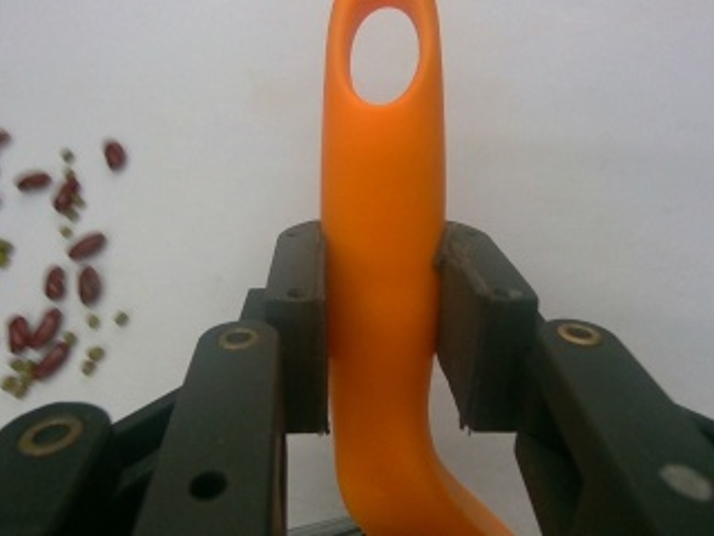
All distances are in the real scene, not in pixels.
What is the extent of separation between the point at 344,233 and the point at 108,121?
0.661ft

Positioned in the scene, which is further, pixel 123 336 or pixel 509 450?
pixel 123 336

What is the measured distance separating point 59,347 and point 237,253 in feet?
0.247

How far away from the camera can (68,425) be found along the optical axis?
0.057 metres

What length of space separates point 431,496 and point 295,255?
5.0 centimetres

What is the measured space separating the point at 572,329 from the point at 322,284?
39mm

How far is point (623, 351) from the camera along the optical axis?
7.0 centimetres

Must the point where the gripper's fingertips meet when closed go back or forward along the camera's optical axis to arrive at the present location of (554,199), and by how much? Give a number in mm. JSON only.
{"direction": "forward", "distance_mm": 67}

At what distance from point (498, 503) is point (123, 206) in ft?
0.601

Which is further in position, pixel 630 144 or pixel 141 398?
pixel 630 144

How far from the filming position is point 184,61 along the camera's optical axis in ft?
0.811

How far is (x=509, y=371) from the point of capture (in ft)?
0.252

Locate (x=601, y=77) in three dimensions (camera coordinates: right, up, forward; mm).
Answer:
(101, 79, 204)

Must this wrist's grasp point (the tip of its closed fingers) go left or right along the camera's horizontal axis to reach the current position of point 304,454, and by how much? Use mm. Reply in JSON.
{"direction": "left", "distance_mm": 22}

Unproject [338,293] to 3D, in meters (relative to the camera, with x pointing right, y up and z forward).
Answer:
(-0.004, -0.005, 0.089)

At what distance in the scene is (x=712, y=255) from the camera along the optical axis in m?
0.162

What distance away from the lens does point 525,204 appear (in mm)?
181

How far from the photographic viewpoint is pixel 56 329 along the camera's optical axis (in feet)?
0.599

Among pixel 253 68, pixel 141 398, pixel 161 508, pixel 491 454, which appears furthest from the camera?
pixel 253 68

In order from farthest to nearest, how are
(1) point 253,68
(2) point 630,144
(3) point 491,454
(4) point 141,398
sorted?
(1) point 253,68
(2) point 630,144
(4) point 141,398
(3) point 491,454

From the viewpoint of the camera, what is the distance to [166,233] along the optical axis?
0.198 metres

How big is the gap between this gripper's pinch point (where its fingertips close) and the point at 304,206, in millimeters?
91

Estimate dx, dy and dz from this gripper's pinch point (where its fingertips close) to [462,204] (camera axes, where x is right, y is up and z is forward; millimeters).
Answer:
(34, 30, 72)

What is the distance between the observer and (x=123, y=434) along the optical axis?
2.46 inches

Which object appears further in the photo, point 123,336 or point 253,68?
point 253,68

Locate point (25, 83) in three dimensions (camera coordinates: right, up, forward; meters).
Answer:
(-0.182, 0.101, 0.258)

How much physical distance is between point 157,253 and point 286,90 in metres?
0.097
